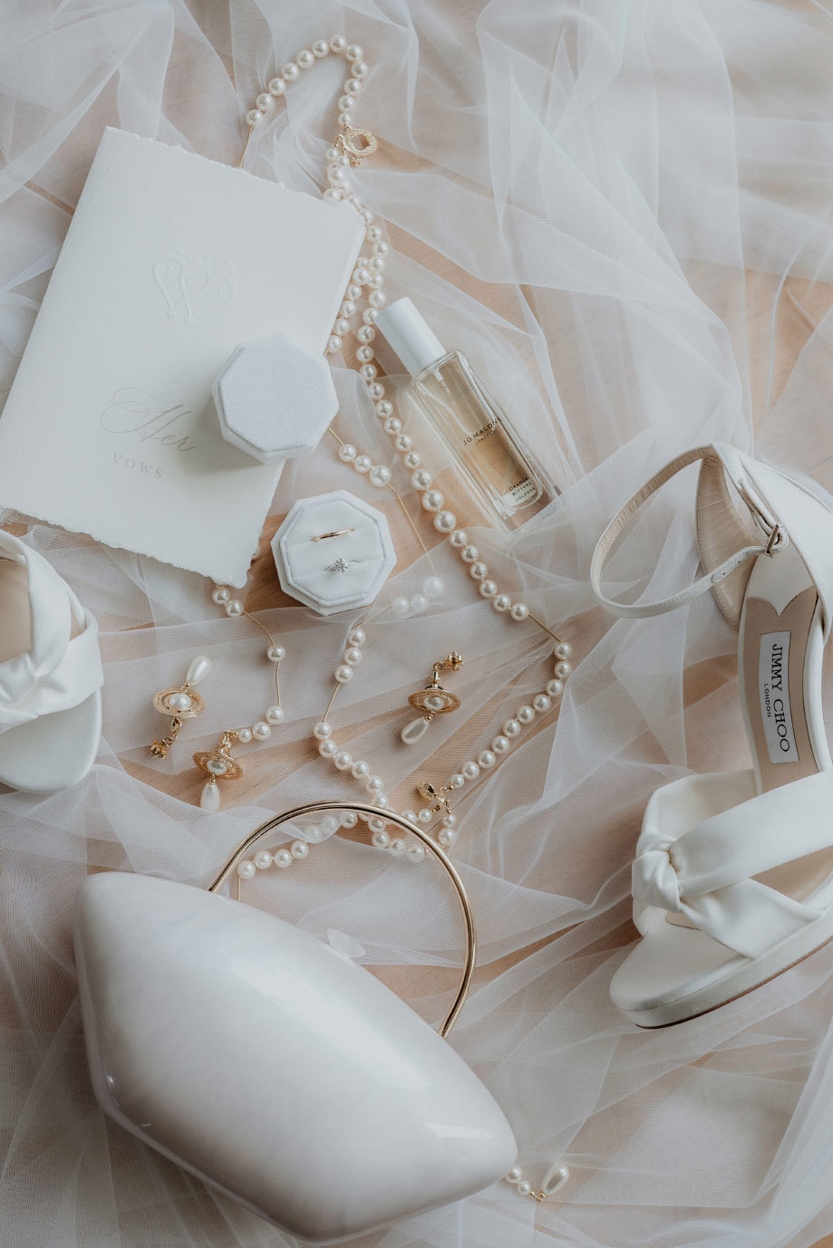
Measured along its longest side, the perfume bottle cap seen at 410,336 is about 3cm.
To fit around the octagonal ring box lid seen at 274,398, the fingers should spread 5cm.
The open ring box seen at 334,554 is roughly 5cm across.
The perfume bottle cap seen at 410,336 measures 2cm across.
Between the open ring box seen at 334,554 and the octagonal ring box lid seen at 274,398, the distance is 7cm.
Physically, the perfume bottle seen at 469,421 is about 11cm in length.
